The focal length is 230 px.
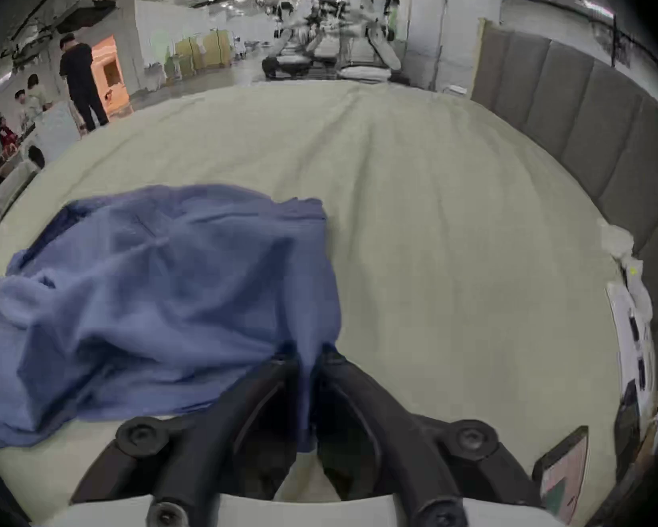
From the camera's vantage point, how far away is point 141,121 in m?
0.420

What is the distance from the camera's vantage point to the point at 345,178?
21.7 centimetres

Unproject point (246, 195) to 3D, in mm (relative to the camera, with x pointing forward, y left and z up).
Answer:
(161, 63, 52)

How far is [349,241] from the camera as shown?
0.551 feet

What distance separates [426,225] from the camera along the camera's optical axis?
0.183 m

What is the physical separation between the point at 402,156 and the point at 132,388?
0.332m

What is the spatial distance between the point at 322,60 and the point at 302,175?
4.578 metres

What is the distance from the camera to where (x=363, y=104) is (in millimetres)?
398

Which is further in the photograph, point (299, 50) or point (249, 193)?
point (299, 50)

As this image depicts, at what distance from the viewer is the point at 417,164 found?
24.5 centimetres

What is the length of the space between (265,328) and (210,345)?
3.0cm

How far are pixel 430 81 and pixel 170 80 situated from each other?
6753mm

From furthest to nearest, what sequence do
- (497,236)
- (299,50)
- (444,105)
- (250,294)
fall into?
(299,50) → (444,105) → (497,236) → (250,294)

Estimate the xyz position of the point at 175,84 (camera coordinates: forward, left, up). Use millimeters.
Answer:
(3808, 4026, 4796)

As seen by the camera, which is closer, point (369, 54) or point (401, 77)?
point (401, 77)

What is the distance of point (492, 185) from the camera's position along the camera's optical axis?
0.768 ft

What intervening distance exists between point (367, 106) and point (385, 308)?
42.5 cm

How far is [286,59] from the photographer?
2.284 metres

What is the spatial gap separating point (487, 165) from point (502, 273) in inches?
8.27

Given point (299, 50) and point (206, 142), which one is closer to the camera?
point (206, 142)

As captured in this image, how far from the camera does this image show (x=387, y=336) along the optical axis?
0.128m

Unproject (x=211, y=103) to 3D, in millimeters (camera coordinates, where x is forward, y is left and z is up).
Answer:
(433, 298, 413)

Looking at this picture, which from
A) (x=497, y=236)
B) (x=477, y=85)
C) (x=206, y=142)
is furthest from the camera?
(x=477, y=85)
